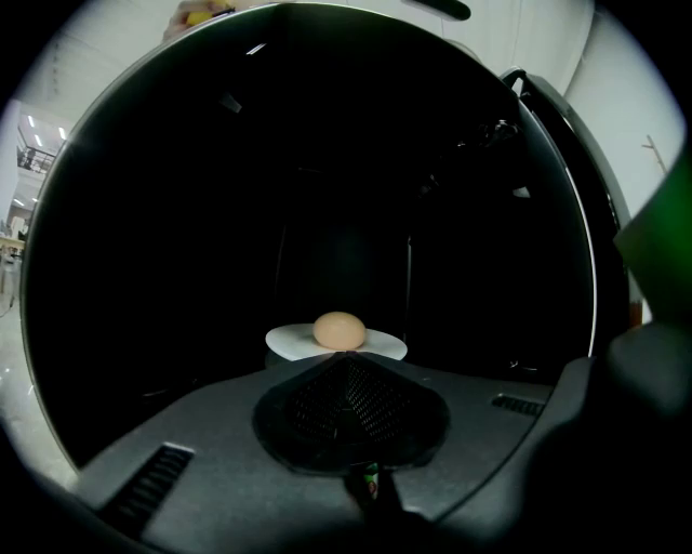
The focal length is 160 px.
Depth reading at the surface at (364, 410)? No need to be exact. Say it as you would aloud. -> Eight centimetres.
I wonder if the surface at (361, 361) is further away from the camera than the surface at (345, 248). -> Nope.
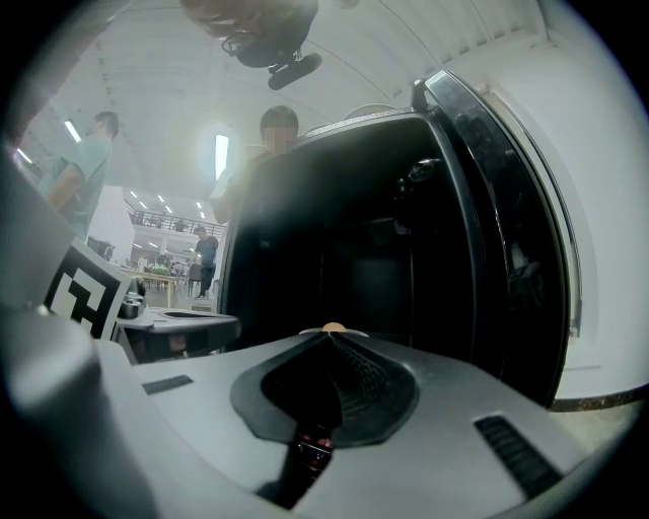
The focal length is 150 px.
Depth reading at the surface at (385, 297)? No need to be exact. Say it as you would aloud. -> Thirty-nine centimetres.
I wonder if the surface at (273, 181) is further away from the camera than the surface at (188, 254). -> Nope.
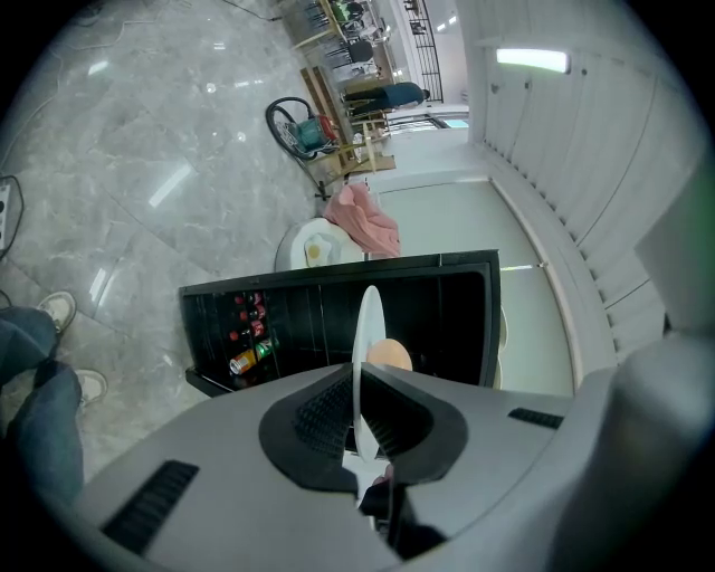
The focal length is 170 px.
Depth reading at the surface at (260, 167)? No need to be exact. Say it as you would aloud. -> Ninety-seven centimetres.
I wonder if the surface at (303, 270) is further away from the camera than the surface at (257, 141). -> Nope.
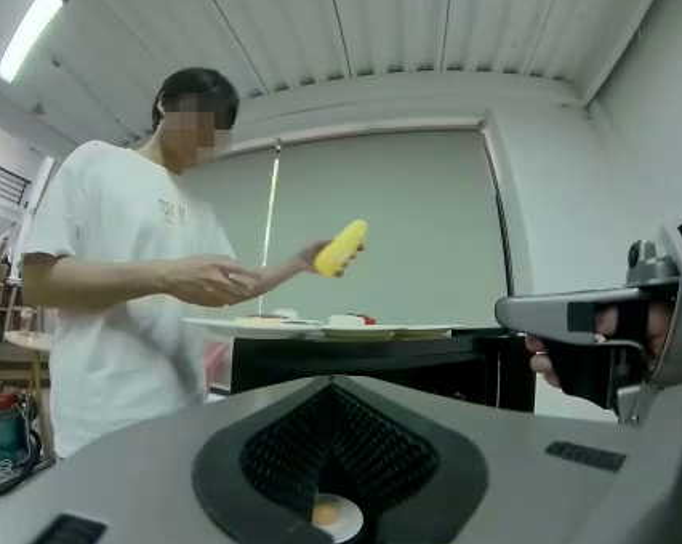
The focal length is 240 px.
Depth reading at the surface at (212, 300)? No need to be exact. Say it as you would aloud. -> Thirty-five centimetres.
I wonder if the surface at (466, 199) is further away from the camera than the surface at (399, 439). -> Yep.
